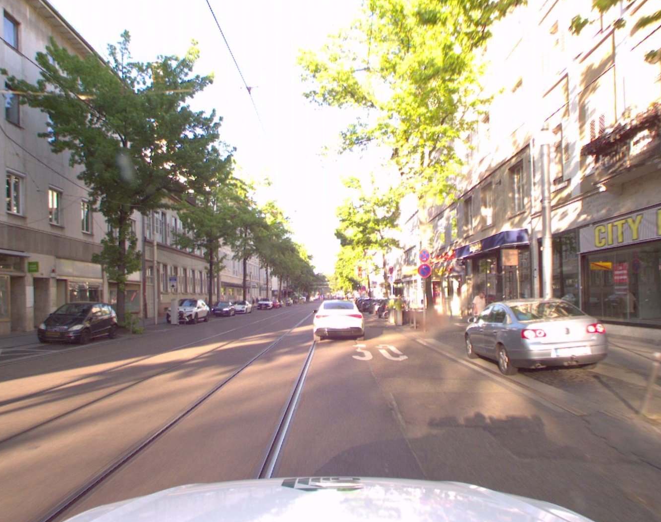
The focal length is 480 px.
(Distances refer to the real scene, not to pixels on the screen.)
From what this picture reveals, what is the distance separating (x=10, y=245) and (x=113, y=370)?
47.6ft

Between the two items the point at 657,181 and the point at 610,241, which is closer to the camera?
the point at 657,181

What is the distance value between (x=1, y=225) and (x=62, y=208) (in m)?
5.15

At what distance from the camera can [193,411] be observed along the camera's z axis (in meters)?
6.55

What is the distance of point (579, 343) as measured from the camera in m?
8.65

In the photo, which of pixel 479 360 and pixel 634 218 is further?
pixel 634 218

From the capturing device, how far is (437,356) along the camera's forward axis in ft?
39.8

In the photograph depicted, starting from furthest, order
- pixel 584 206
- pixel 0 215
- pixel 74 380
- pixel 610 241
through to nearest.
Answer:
pixel 0 215, pixel 584 206, pixel 610 241, pixel 74 380

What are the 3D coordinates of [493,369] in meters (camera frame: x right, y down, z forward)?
(3.38, 2.25, 9.97)

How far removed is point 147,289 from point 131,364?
28.2 m

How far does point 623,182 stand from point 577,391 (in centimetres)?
897

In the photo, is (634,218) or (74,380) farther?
(634,218)

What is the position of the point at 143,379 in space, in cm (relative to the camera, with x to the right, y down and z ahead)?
(-381, 239, 954)

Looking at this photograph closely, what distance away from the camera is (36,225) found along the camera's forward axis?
2339cm

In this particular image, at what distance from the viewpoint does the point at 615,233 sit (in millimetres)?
14173

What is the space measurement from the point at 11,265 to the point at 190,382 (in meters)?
18.4

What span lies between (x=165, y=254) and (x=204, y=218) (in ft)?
18.8

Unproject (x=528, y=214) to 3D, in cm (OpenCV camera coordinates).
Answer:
(848, -190, 2114)

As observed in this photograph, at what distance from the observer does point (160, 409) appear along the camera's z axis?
261 inches

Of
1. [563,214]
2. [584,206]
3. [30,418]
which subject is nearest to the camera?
[30,418]

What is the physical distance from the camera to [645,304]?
53.5 ft

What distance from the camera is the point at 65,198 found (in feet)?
86.2

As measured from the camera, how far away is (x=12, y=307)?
873 inches
